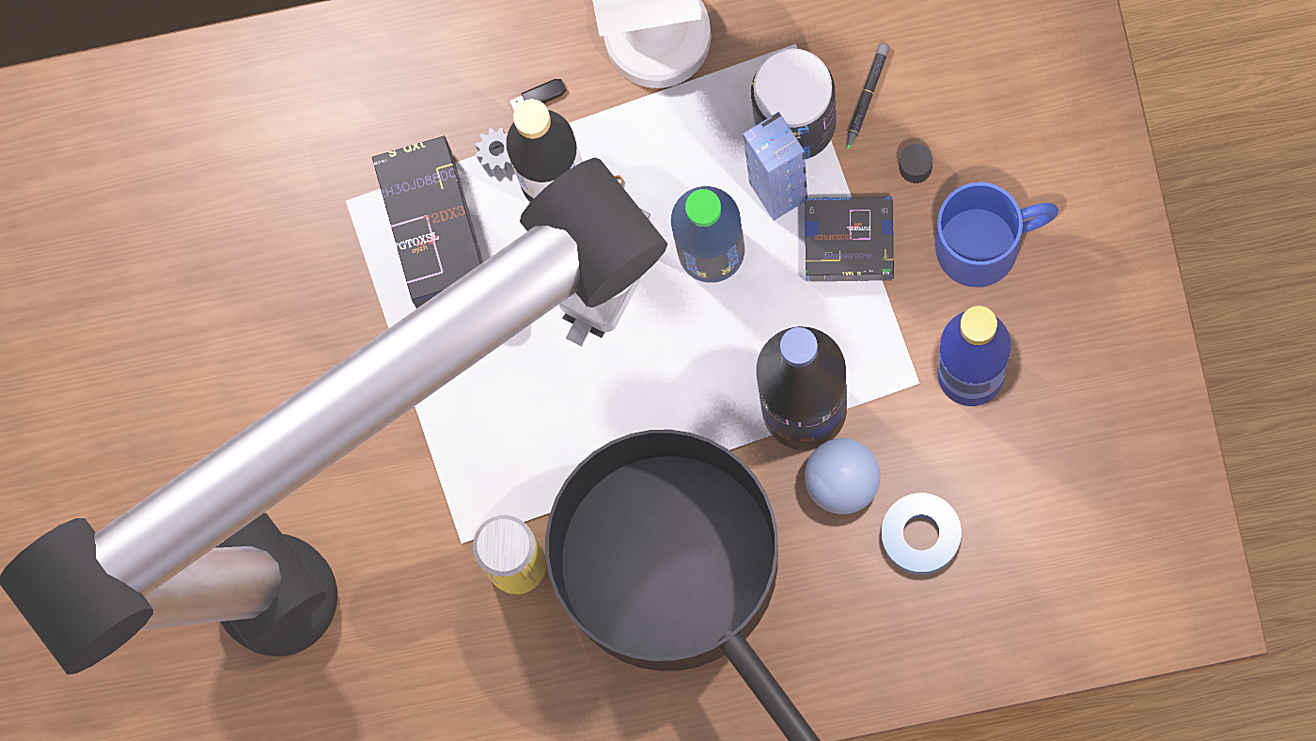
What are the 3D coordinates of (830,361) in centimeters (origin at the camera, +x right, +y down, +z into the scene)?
(14.4, -0.7, 317.5)

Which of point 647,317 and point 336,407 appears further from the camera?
point 647,317

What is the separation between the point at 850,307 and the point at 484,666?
45.6 cm

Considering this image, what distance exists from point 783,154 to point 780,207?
15.3 centimetres

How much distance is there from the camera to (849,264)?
338.0cm

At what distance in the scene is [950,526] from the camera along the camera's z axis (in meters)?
3.345

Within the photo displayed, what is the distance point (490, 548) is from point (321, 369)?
0.921 ft

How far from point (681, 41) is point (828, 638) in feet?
1.803

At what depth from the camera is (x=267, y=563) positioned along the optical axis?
10.555 ft

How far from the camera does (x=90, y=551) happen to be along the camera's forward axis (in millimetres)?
2862

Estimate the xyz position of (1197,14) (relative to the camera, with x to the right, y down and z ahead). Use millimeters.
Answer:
(596, -394, 4214)

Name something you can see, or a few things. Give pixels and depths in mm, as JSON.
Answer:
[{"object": "mug", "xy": [983, 232], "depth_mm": 3406}, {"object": "box", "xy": [775, 165], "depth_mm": 3235}]

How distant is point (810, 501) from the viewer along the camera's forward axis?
132.88 inches

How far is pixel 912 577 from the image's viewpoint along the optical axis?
335.8 cm

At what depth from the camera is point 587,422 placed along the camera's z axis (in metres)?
3.396

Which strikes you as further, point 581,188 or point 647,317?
point 647,317

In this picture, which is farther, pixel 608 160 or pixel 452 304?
pixel 608 160

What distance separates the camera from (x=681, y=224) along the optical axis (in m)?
3.279
